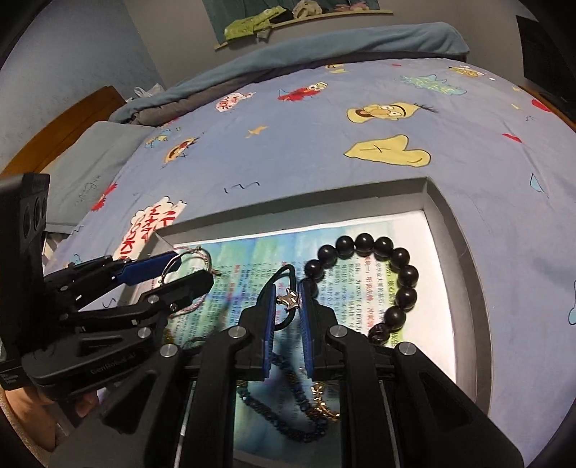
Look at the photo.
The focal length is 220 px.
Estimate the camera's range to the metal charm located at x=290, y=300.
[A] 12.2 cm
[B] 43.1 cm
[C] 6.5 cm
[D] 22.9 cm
A
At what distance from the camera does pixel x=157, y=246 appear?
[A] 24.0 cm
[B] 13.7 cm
A
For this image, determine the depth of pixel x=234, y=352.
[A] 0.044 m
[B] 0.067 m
B
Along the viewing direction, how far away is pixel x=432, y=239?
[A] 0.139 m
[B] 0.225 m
A
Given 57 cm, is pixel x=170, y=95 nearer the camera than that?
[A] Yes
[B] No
B
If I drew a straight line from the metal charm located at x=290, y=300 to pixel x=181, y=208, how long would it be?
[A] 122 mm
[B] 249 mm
B
